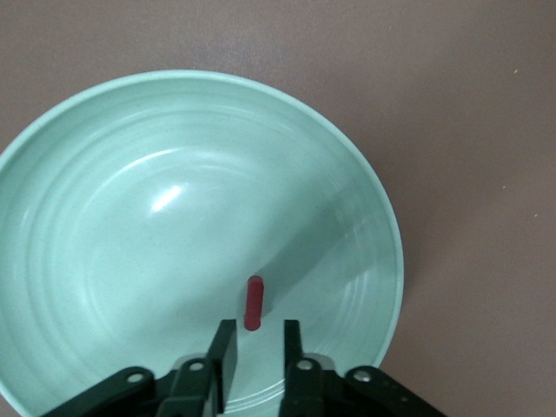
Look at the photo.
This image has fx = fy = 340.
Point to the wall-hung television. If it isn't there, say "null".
null
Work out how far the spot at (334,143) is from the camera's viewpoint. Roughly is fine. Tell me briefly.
I'd say 16 cm.
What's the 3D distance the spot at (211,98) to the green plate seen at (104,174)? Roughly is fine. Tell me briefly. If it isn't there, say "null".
Just about 6 cm.
